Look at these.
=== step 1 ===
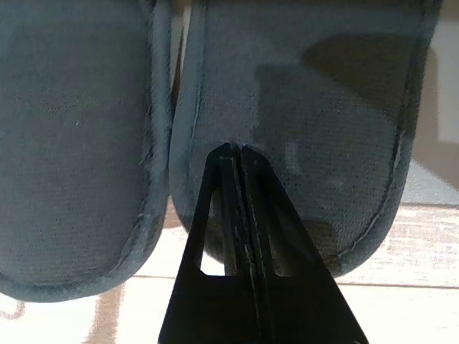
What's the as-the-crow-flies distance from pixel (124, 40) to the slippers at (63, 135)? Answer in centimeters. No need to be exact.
about 4 cm

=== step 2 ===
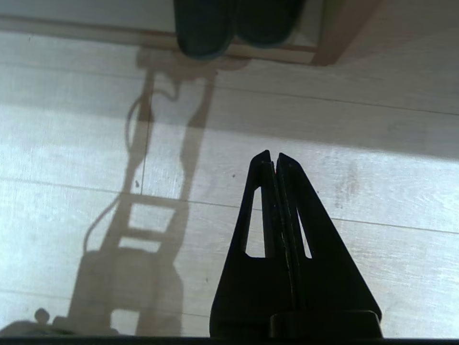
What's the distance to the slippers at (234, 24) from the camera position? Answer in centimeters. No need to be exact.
about 41 cm

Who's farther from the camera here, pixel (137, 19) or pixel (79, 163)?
pixel (79, 163)

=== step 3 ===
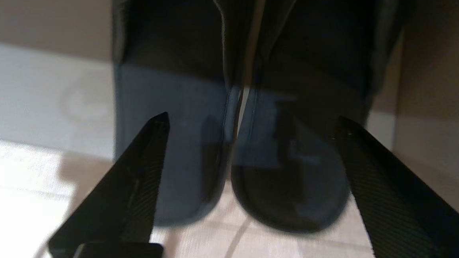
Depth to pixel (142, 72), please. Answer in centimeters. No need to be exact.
about 18 cm

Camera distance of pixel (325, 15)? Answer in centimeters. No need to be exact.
about 18 cm

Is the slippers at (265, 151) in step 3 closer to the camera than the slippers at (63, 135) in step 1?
no

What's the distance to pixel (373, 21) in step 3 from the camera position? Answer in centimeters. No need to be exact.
about 18 cm

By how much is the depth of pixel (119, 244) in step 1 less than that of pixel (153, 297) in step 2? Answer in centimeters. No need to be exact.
42 cm

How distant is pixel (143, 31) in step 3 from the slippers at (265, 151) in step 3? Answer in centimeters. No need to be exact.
about 12 cm

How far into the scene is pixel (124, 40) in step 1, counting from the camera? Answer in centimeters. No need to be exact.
about 13 cm

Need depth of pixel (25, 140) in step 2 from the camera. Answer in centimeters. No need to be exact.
about 55 cm

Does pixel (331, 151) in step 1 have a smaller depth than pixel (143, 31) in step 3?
yes

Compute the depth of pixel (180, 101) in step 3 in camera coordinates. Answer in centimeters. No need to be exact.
about 17 cm

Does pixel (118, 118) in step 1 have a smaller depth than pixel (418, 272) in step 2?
yes

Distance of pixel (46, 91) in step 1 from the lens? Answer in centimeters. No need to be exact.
about 12 cm

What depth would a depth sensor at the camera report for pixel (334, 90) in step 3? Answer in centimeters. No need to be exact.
about 18 cm

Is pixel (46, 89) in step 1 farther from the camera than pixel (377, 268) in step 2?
no

